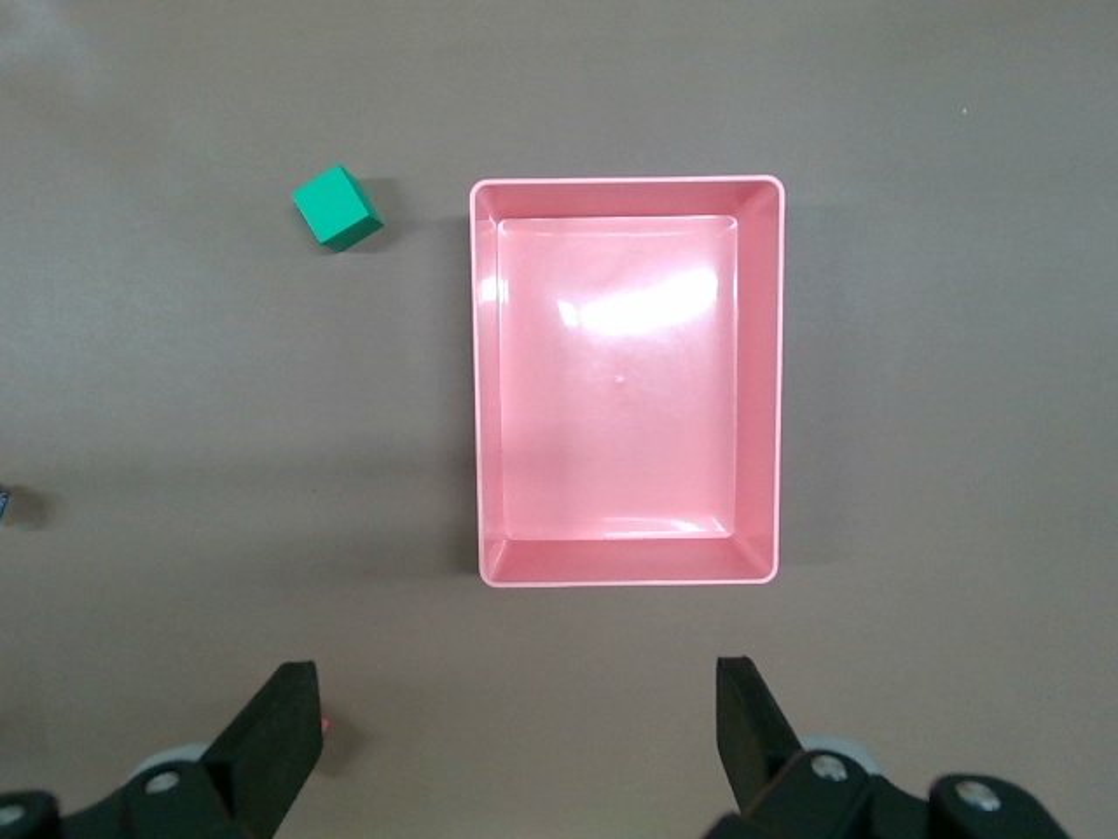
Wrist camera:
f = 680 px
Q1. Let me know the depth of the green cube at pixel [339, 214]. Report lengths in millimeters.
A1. ~564 millimeters

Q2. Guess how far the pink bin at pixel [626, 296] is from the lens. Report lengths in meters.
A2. ~0.616 meters

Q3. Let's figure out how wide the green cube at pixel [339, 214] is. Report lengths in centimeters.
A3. ~5.5 centimeters

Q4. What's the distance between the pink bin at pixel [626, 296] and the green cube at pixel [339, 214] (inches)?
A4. ~10.1 inches

